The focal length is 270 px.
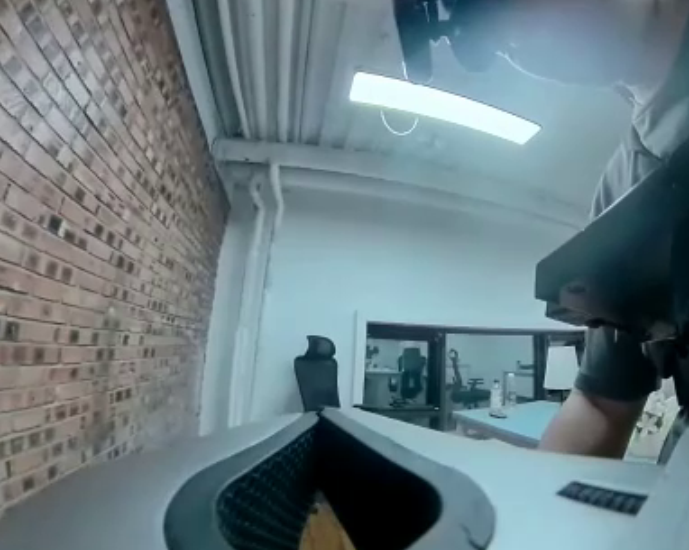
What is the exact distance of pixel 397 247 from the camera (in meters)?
2.59

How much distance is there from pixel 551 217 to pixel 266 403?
10.322 ft

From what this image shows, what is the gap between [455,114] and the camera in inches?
52.67

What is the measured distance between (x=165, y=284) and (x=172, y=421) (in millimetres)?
873

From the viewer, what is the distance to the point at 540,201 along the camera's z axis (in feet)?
7.65

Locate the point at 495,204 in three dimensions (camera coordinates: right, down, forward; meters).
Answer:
(1.407, -0.646, 2.336)

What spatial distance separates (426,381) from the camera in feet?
8.74

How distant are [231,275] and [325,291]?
0.82m

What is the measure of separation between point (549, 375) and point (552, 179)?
2327mm

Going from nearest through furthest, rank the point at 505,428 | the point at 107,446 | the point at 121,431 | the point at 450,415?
the point at 107,446 → the point at 121,431 → the point at 505,428 → the point at 450,415

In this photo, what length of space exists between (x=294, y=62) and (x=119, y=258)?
5.296 ft

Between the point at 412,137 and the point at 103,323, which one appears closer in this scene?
the point at 103,323

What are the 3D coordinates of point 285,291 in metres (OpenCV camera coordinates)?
(-0.494, 0.139, 2.260)

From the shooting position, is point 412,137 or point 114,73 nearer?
point 114,73

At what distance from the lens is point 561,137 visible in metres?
1.85

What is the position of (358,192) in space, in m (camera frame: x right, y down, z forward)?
(0.113, -0.668, 2.130)

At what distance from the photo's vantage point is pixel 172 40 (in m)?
0.84

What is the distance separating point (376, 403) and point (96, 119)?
277.5 centimetres

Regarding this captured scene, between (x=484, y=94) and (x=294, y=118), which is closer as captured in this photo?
(x=484, y=94)

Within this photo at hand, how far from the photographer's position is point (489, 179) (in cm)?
222.1

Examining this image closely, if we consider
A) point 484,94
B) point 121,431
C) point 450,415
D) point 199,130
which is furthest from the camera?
point 450,415

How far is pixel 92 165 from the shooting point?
2.006 feet

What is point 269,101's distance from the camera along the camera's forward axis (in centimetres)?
152.4
